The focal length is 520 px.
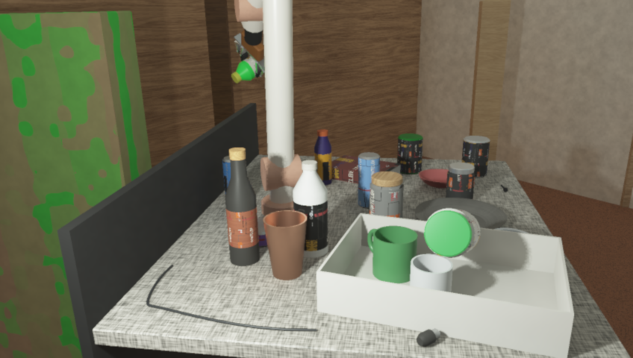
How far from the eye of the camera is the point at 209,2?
270.5 cm

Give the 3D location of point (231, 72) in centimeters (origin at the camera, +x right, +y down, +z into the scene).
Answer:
(-46.7, -58.6, 284.0)

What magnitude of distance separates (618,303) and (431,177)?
1.553 meters

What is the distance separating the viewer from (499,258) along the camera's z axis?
0.991 metres

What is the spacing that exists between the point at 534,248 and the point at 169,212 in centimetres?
73.4

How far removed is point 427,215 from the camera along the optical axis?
1.219 metres

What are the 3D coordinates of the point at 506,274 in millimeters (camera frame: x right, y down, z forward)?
(354, 179, 961)

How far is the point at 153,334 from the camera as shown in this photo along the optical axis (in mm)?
814

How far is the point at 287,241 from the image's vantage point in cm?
92.9

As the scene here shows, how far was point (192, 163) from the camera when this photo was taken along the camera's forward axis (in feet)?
3.982

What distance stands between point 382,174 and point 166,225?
18.62 inches

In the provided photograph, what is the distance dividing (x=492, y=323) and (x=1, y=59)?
151.3cm

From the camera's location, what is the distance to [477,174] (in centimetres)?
149.0

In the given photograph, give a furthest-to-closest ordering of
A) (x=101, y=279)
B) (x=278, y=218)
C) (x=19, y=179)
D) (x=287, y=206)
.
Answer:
1. (x=19, y=179)
2. (x=287, y=206)
3. (x=278, y=218)
4. (x=101, y=279)

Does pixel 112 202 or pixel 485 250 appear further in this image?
pixel 485 250

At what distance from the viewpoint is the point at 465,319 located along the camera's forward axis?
77.3 centimetres

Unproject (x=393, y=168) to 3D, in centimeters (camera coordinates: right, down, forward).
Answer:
(22.3, -2.9, 149.0)

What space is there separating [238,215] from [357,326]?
0.316 meters

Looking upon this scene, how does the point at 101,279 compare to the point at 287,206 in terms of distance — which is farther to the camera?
the point at 287,206

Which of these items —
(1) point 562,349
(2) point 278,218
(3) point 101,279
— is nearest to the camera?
(1) point 562,349

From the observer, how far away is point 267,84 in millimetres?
1143

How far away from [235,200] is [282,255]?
5.48 inches
